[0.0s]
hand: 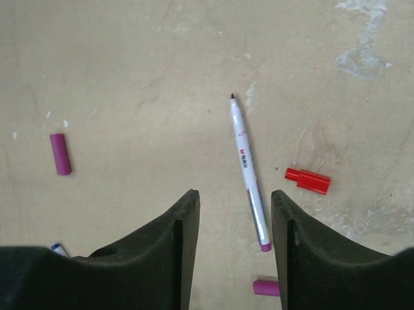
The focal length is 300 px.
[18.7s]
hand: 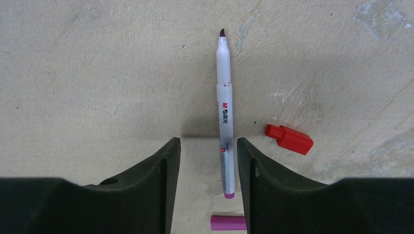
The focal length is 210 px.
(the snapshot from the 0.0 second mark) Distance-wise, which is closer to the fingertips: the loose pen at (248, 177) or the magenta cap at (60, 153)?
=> the loose pen
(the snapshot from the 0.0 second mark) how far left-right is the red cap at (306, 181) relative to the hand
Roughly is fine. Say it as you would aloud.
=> fifty-three millimetres right
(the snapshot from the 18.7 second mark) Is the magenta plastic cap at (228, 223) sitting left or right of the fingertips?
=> right
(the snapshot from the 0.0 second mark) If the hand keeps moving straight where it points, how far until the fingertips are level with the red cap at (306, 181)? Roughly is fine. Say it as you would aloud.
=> forty-nine millimetres
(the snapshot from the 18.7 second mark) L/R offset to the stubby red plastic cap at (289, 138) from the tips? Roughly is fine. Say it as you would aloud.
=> fifty-six millimetres right
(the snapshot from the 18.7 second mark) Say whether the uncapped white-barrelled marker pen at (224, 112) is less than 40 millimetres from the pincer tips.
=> yes
